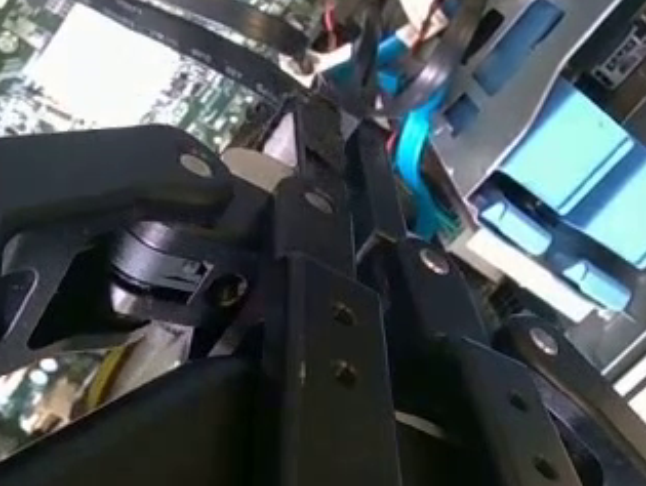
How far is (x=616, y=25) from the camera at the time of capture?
197mm

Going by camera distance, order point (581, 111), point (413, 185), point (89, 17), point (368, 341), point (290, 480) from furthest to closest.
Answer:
point (89, 17) → point (413, 185) → point (581, 111) → point (368, 341) → point (290, 480)

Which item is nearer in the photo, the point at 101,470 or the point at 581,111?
the point at 101,470

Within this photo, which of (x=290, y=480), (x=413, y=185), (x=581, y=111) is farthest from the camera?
(x=413, y=185)

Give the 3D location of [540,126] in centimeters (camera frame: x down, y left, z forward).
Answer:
(-2.9, -5.3, 19.9)

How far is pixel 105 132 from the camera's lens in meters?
0.103

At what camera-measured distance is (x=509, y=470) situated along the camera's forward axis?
81 millimetres

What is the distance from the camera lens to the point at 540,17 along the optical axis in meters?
0.224

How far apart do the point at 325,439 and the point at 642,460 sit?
0.048 m

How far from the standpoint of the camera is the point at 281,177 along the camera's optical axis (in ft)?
0.405

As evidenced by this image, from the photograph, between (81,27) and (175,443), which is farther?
(81,27)

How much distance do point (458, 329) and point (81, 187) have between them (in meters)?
0.053

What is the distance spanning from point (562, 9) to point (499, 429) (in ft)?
0.514

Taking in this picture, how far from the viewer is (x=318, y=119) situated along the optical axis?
0.144 meters

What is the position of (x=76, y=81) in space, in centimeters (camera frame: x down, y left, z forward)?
(-6.2, 9.5, 30.6)

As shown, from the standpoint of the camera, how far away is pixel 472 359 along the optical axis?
0.315 feet

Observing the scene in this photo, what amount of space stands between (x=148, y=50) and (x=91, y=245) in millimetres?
218

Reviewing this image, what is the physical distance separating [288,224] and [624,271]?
0.143 meters

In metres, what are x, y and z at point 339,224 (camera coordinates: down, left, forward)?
(-0.003, -0.002, 0.117)

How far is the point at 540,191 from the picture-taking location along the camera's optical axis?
0.205 metres

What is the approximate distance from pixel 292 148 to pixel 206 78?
7.74 inches

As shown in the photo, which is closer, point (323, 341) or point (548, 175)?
point (323, 341)

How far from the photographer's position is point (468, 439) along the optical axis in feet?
0.291
